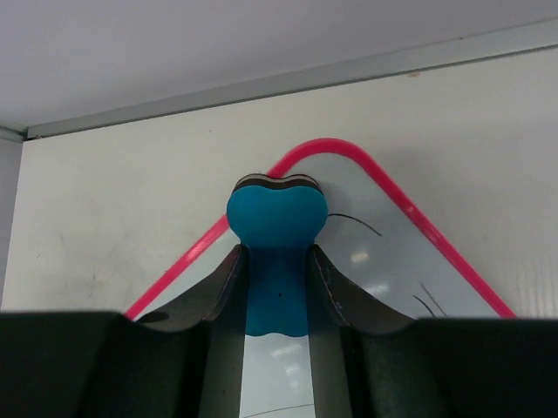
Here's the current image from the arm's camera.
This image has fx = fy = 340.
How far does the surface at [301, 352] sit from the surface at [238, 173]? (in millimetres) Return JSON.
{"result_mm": 201}
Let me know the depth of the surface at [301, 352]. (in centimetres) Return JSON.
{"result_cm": 32.8}
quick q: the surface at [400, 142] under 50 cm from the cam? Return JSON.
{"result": true}
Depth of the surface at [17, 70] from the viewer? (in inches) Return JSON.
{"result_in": 15.8}
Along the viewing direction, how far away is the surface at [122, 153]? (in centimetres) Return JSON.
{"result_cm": 49.0}
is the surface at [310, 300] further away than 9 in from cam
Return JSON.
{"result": false}
